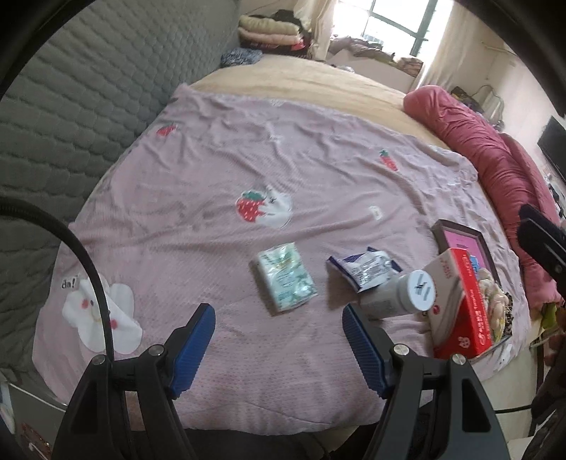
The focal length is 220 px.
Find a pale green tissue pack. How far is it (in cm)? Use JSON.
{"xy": [289, 283], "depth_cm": 26.1}
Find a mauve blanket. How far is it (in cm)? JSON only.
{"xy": [226, 178], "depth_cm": 36.3}
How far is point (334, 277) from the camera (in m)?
0.299
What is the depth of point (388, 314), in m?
0.245
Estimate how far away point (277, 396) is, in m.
0.206
